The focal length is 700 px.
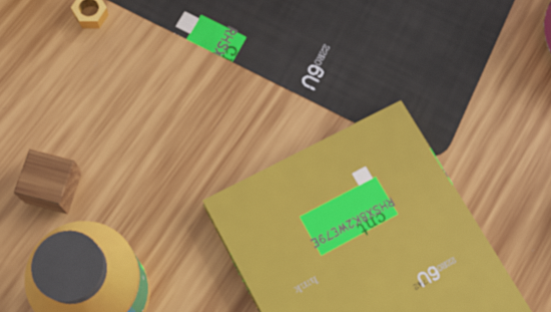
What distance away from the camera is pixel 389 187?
0.423 meters

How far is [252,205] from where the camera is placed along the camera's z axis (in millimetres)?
412

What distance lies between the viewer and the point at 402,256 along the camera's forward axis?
411 mm

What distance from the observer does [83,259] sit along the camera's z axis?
0.294 m

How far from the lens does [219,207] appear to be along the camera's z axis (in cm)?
40.9

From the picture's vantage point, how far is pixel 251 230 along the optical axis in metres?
0.407

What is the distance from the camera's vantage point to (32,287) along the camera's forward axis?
313mm

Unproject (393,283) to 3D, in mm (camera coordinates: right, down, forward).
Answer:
(68, 73, 406)

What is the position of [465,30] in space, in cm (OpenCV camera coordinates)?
(12.6, -8.3, 47.2)

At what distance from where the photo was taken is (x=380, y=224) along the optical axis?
416mm

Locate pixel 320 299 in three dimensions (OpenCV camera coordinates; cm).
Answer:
(2.5, 8.2, 39.9)

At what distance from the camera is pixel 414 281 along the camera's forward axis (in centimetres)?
40.8
